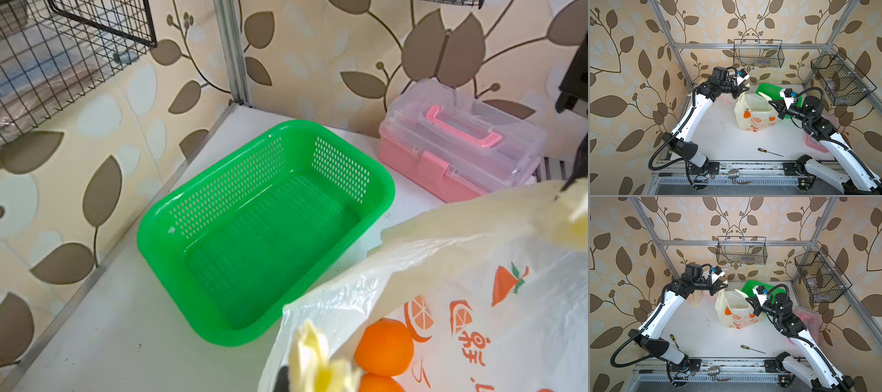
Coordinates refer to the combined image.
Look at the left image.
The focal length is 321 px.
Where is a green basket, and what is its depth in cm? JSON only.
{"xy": [237, 177], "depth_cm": 58.9}
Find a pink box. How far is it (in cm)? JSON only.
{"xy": [461, 148], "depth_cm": 55.0}
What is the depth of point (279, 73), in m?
0.81
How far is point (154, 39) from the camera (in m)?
0.36
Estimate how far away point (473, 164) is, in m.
0.54
